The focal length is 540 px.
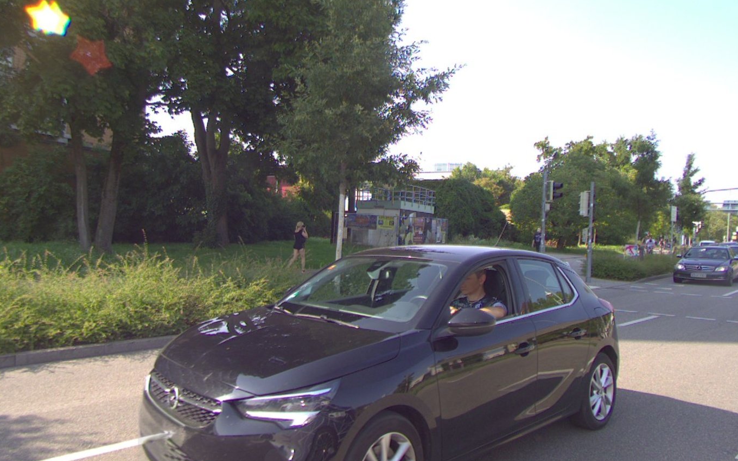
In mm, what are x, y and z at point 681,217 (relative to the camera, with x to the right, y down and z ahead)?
(18772, -724, 34964)

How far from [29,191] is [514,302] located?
2288cm

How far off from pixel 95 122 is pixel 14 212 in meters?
11.8

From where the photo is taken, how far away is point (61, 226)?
21.5 m

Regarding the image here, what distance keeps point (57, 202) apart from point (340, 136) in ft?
56.2

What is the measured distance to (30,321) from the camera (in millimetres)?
5998

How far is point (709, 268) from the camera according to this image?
21030mm

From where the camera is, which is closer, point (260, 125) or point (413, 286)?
point (413, 286)

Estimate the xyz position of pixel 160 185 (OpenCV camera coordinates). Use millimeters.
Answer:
(-10622, -2204, 26468)

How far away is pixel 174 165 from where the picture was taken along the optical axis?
26.8 meters

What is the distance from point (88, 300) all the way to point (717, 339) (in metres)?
9.34

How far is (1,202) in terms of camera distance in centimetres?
2112

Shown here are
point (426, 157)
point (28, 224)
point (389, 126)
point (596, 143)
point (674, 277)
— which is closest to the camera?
point (389, 126)

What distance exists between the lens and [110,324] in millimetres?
6640

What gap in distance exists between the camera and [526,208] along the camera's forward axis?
145ft

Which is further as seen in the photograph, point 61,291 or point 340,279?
point 61,291

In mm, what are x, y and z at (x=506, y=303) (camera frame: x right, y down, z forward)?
(999, 521, 4112)

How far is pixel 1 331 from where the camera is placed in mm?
5725

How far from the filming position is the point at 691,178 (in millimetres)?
34223

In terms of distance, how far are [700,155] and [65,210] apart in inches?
1381

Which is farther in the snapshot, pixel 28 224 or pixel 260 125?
pixel 28 224

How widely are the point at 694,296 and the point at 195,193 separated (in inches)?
806

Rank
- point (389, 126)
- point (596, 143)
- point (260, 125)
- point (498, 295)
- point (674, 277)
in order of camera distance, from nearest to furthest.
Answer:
point (498, 295) → point (389, 126) → point (260, 125) → point (674, 277) → point (596, 143)
